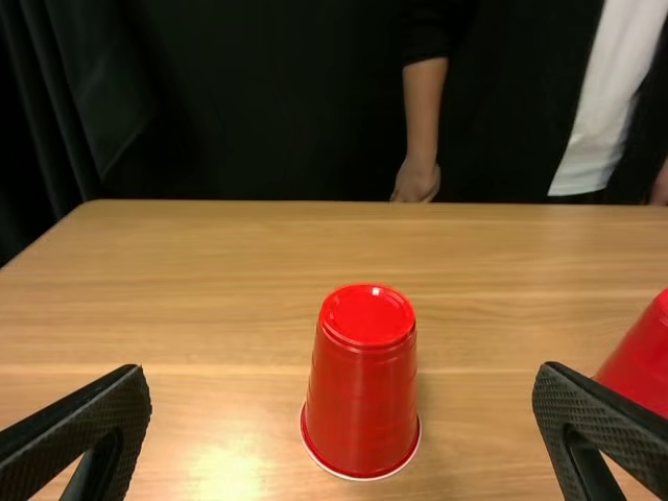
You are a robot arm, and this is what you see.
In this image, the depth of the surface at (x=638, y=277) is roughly 0.501 m.
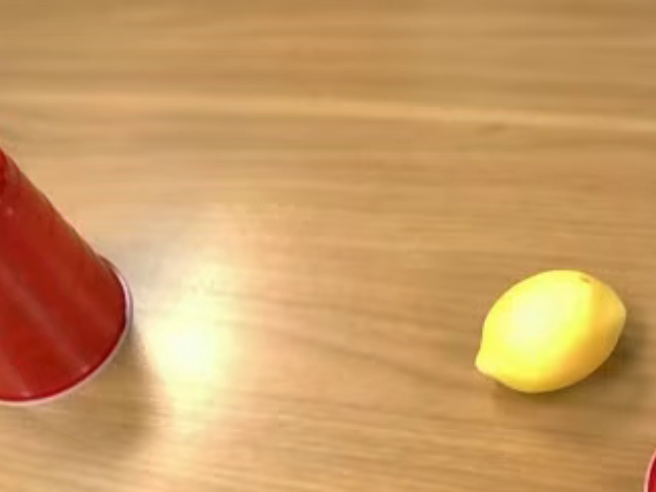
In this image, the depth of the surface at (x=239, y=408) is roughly 0.374 m.
